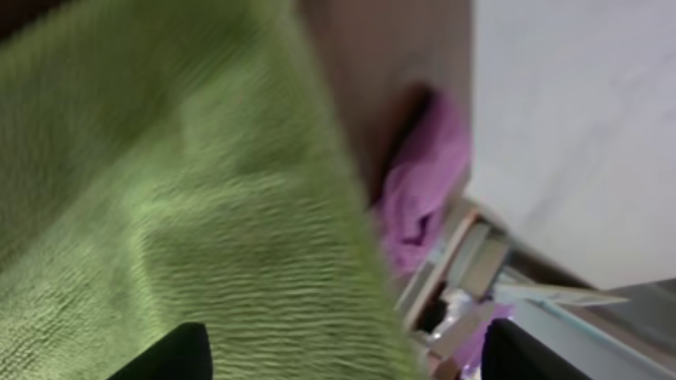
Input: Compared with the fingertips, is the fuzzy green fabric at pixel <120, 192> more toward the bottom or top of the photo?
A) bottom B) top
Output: B
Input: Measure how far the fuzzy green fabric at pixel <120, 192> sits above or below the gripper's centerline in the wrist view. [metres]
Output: 0.013 meters up
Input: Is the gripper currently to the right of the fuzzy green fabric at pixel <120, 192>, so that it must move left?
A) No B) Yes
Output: B
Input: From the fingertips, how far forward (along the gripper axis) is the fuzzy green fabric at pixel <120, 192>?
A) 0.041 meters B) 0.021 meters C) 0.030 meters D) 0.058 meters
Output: A
